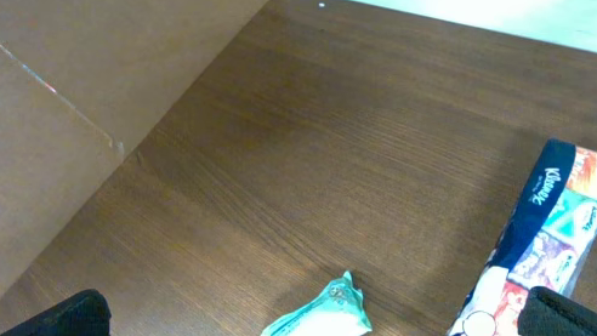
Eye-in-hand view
**Report the point-to-point distance between the spot at pixel (556, 9) and the spot at pixel (488, 178). Answer in cm.**
23.9cm

**What distance separates the spot at pixel (380, 18) from the camera in cm?**
62.8cm

**In this picture, how far from the camera is the spot at pixel (284, 231) in cm?**
48.3cm

**Find out if the spot at pixel (373, 232) is farther than 60cm from the camera**
No

**how far between the spot at pixel (380, 18) and the spot at pixel (493, 218)
Answer in cm.**
37.6cm

**Would the spot at pixel (488, 178) be more than 100cm from the camera in this shot?**
No

**Could you estimate how far the spot at pixel (556, 9) is from the camera in cm?**
46.7cm

**Tell me the distance between the spot at pixel (284, 231) and the spot at pixel (220, 314). Answer in cm.**
11.9cm

